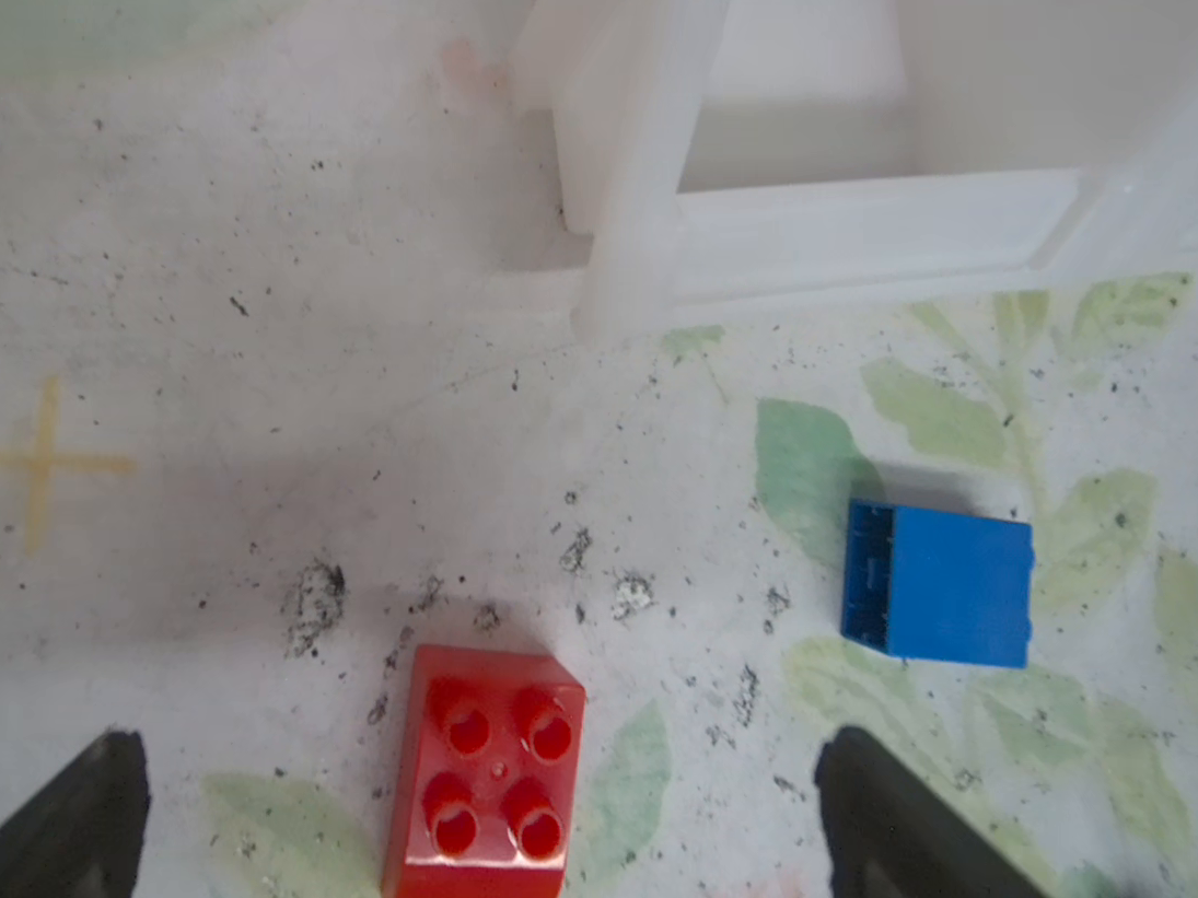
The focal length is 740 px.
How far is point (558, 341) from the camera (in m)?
0.164
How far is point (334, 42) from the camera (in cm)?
15.9
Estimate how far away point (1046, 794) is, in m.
0.182
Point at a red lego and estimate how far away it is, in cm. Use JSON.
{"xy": [480, 826], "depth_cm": 13.3}
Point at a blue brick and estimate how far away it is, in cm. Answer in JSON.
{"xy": [940, 570], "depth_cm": 16.4}
